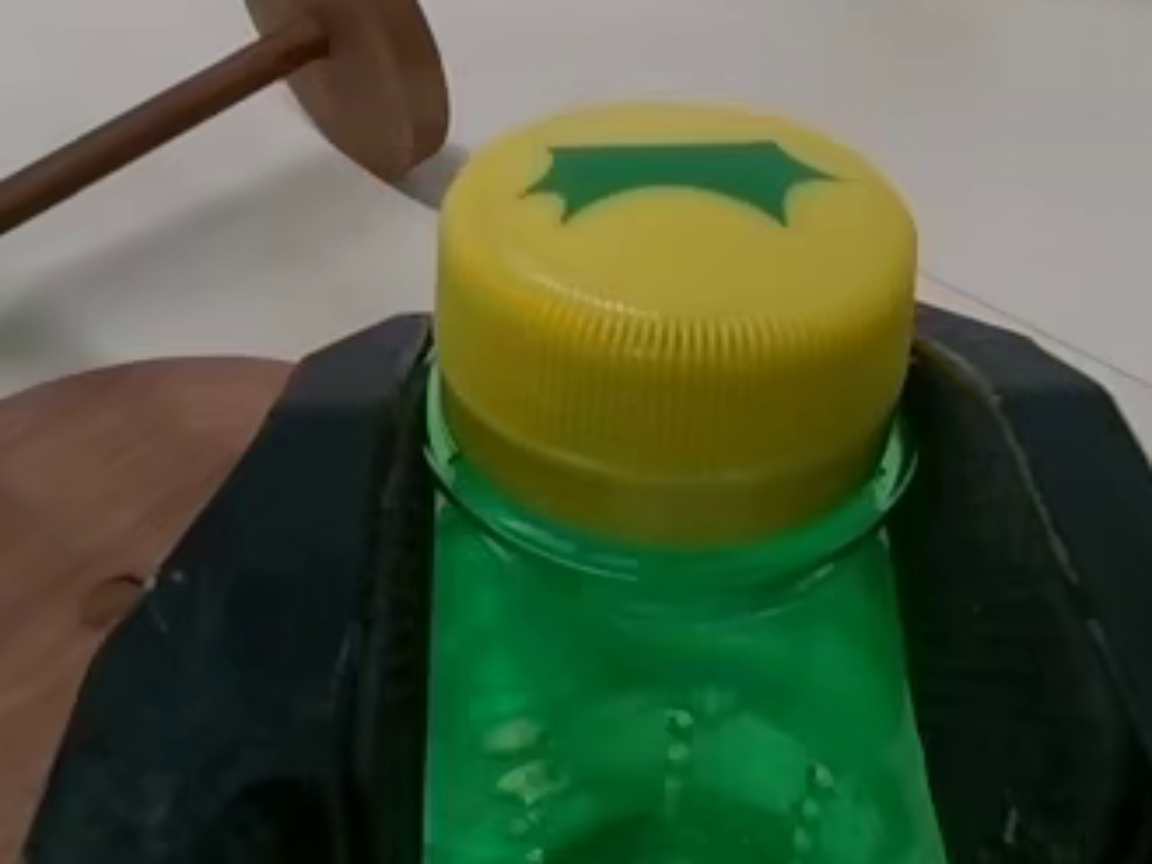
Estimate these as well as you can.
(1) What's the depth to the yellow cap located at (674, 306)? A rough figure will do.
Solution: Roughly 7cm from the viewpoint.
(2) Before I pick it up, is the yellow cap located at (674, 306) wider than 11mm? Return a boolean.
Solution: True
